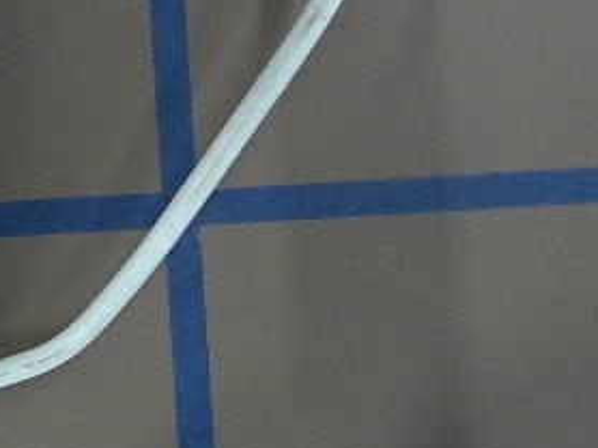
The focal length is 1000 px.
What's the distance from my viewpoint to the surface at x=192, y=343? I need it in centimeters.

27.3 centimeters

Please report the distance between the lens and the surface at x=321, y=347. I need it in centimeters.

27.9 centimeters

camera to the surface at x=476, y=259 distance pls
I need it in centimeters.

29.0 centimeters

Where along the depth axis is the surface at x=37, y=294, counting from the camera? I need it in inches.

10.5 inches

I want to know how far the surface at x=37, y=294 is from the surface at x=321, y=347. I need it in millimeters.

80 millimeters

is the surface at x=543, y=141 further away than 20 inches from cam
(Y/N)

N

